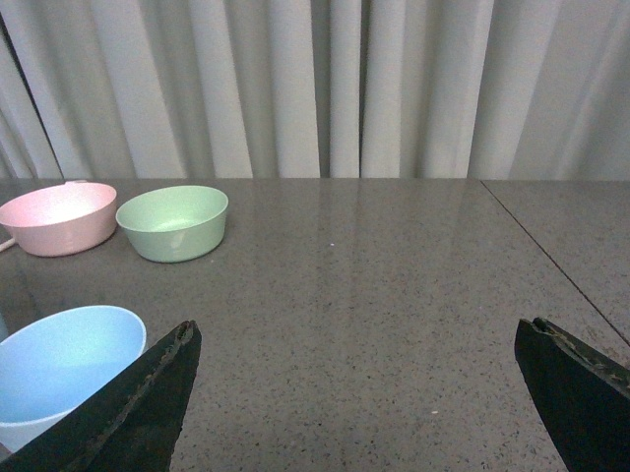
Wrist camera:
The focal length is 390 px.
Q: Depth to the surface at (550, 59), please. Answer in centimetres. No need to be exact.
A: It's about 56 centimetres away.
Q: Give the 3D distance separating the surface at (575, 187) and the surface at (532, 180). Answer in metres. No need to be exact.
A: Best guess: 0.06 metres.
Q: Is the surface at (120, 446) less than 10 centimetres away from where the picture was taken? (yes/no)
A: Yes
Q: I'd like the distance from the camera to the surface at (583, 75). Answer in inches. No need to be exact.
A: The surface at (583, 75) sits about 23 inches away.
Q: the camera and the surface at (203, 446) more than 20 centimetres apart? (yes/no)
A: Yes
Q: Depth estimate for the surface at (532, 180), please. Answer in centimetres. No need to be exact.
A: It's roughly 62 centimetres from the lens.
